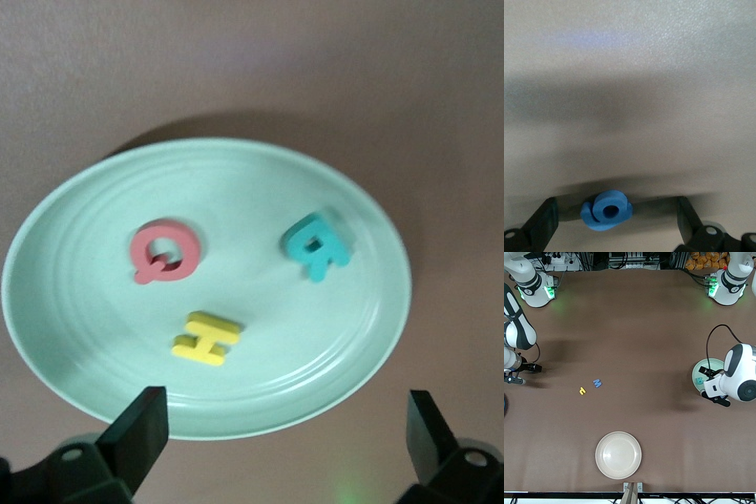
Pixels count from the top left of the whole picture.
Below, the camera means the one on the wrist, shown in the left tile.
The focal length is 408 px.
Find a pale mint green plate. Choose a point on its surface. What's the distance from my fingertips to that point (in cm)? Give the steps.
Where the fingertips would meet: pixel (288, 410), depth: about 16.4 cm
Pale mint green plate: pixel (71, 356), depth: about 22.2 cm
Forward = object depth - fingertip depth = 22.2 - 16.4 = 5.8 cm
Right of the fingertips: about -12.3 cm
Down from the fingertips: about -0.7 cm
Distance = sqrt(forward^2 + right^2 + down^2) = sqrt(5.8^2 + (-12.3)^2 + (-0.7)^2) = 13.6 cm
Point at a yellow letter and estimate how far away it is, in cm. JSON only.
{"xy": [206, 339], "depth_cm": 23.6}
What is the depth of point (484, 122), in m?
0.198
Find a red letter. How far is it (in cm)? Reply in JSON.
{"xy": [165, 250], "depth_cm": 20.4}
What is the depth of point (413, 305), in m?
0.261
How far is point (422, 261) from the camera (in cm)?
24.1
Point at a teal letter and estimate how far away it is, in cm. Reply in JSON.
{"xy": [316, 244], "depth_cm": 21.4}
